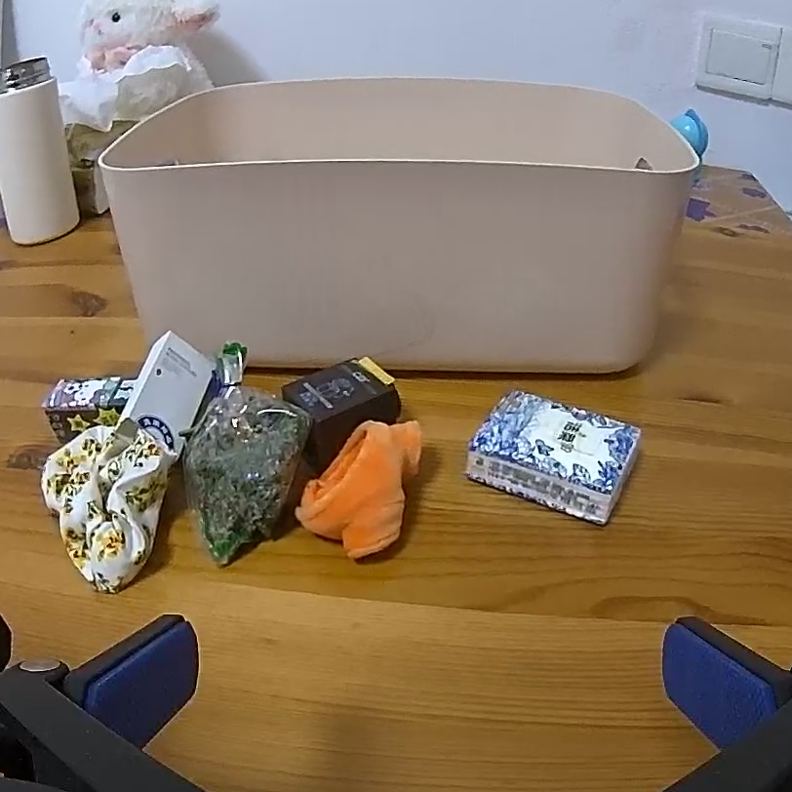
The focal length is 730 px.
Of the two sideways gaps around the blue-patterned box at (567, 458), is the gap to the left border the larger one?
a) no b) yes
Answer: b)
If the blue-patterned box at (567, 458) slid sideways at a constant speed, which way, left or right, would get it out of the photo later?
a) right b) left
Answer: b)
